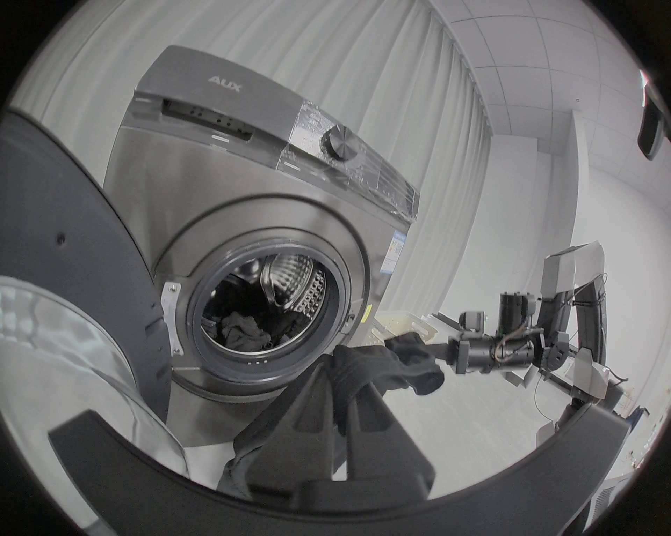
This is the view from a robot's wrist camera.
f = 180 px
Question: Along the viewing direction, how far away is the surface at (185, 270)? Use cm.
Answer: 21.1 cm

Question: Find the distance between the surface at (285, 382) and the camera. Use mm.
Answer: 405 mm

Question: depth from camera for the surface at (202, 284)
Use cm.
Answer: 22.8 cm

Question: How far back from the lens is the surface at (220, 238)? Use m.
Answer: 0.228 m

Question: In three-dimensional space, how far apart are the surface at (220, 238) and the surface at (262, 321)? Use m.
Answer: 0.411 m

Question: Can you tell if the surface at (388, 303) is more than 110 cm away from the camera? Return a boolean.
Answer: true

